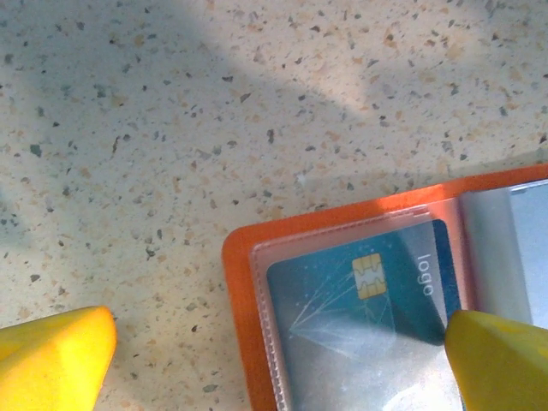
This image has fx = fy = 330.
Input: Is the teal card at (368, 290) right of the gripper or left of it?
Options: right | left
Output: right
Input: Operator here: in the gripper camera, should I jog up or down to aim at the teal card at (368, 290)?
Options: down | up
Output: up
